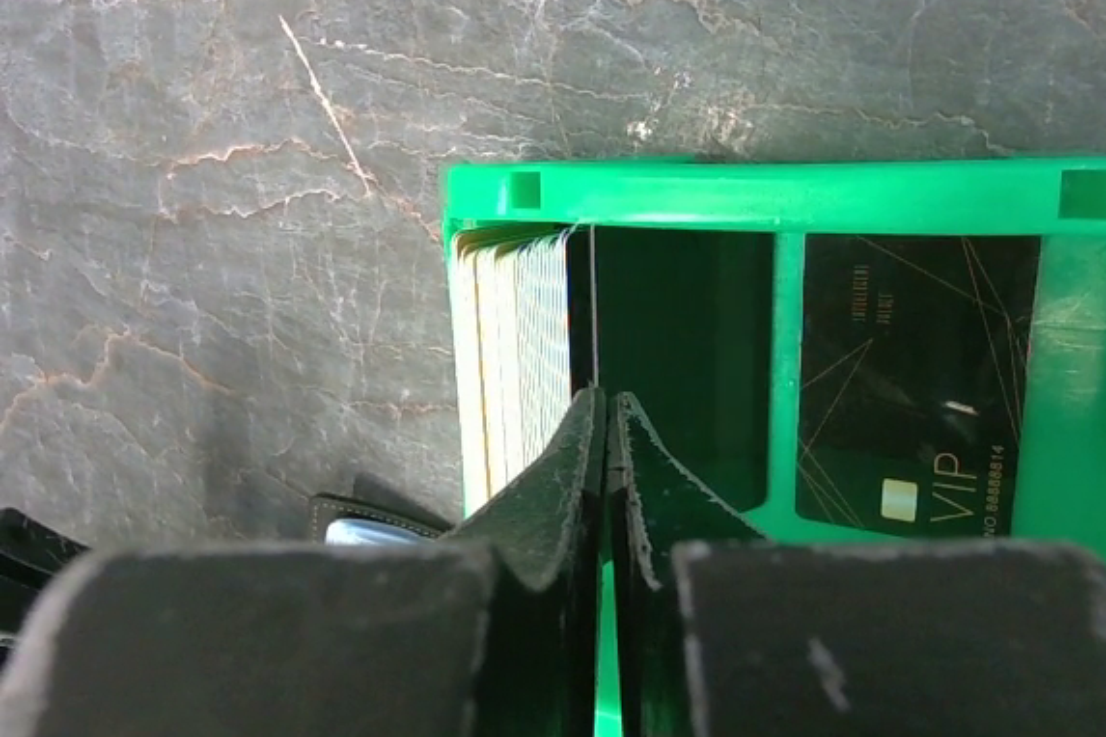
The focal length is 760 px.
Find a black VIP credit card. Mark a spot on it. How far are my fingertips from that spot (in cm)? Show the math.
Where the fingertips would meet: at (603, 406), depth ≈ 14.9 cm
Black VIP credit card: at (915, 323), depth ≈ 18.3 cm
Forward = object depth - fingertip depth = 18.3 - 14.9 = 3.4 cm
Right of the fingertips ≈ 7.5 cm
Down from the fingertips ≈ -1.6 cm
Straight-line distance = sqrt(forward^2 + right^2 + down^2) = sqrt(3.4^2 + 7.5^2 + (-1.6)^2) = 8.4 cm
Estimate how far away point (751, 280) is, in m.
0.20
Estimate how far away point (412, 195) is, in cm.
24.8
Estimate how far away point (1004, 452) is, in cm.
18.2
